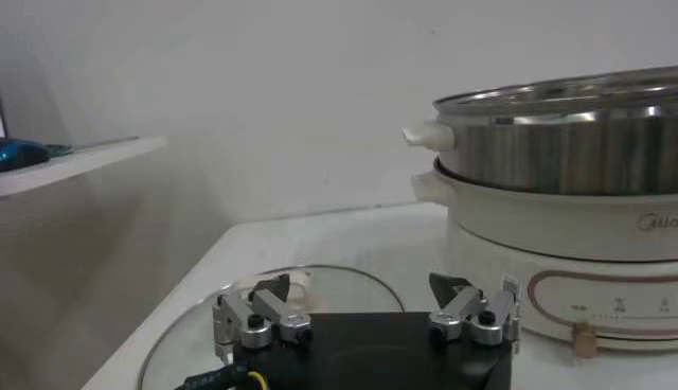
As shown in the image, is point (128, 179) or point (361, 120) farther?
point (128, 179)

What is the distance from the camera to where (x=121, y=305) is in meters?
0.85

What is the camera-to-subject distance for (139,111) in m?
0.70

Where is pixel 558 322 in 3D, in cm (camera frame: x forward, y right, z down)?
(29.9, 18.8, 10.8)

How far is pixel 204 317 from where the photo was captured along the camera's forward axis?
435 millimetres

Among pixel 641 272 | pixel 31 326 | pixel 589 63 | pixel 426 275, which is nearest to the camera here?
pixel 641 272

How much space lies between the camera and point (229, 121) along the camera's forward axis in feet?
2.29

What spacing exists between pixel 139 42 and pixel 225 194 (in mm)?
331

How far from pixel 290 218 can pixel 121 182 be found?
0.38m

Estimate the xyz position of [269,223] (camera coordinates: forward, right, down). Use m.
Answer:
(0.732, -0.153, 0.052)

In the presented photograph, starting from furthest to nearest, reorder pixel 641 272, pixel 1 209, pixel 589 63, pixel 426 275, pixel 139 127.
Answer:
pixel 1 209, pixel 139 127, pixel 589 63, pixel 426 275, pixel 641 272

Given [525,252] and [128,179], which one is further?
[128,179]

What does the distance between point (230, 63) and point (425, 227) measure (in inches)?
18.77

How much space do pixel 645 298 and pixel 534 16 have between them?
0.54 meters

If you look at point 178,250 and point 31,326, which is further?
point 31,326

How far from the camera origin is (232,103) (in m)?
0.69

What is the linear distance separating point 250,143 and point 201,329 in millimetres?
400

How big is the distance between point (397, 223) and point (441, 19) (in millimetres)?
375

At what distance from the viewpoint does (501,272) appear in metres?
0.33

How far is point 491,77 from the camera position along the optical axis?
2.137 feet

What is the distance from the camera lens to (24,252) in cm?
81.1

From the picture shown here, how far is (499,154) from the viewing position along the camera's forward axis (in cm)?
29.3

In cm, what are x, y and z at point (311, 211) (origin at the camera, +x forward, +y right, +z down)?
(74.9, -6.5, 2.8)
